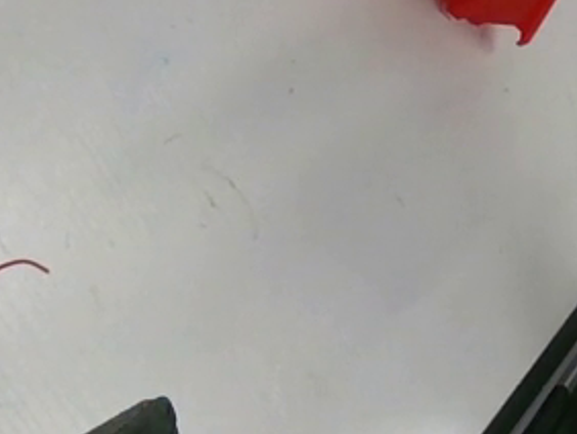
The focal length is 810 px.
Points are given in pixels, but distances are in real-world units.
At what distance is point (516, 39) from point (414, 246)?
20.9cm

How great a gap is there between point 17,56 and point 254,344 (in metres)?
0.169

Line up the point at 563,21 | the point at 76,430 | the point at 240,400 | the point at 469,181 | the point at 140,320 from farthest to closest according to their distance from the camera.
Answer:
the point at 563,21, the point at 469,181, the point at 240,400, the point at 140,320, the point at 76,430

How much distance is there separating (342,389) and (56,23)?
0.232 m

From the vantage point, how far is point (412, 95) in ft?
1.707

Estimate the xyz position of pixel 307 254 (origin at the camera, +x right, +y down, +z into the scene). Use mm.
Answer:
(11, 21, 443)

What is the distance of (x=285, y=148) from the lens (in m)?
0.444

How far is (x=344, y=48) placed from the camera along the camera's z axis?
1.593 ft

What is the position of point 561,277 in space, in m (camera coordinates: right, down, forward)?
(0.216, 0.047, 0.615)

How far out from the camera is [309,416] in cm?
42.7

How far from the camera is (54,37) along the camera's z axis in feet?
1.205

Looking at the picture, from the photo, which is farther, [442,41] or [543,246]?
[543,246]

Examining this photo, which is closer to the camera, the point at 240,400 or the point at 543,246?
the point at 240,400

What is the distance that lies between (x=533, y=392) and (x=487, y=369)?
0.060 m

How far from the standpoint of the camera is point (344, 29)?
19.20 inches

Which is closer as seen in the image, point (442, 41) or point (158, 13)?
point (158, 13)

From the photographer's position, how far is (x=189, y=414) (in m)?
0.380

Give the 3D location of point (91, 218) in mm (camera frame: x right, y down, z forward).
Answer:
(-85, 2, 365)

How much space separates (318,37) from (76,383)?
0.776 feet

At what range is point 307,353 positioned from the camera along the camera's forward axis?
43.3cm

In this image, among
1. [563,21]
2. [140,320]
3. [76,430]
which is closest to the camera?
[76,430]

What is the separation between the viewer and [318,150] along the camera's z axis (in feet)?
1.505

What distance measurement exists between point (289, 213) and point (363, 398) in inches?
4.50
